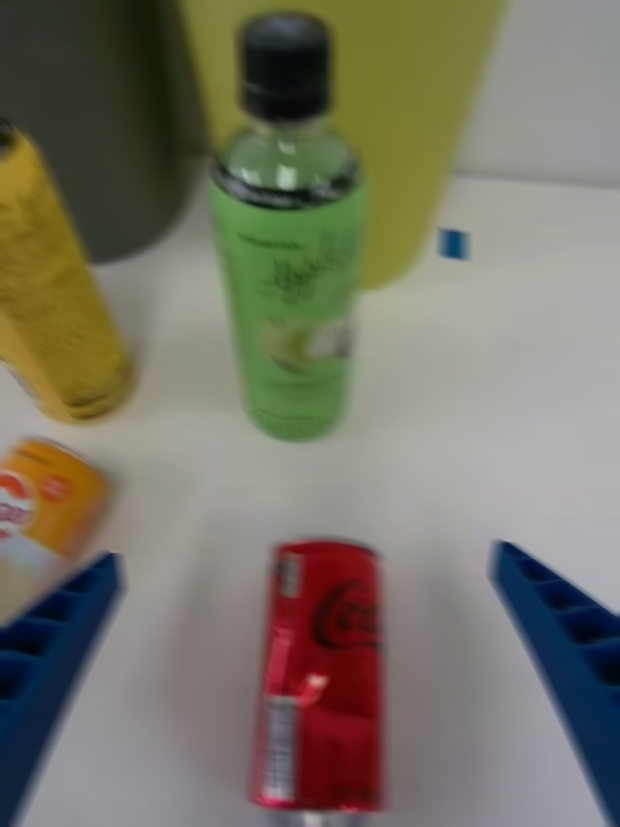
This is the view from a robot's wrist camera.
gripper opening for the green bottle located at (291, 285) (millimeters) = 60
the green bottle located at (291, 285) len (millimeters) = 205
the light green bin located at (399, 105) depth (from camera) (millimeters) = 271
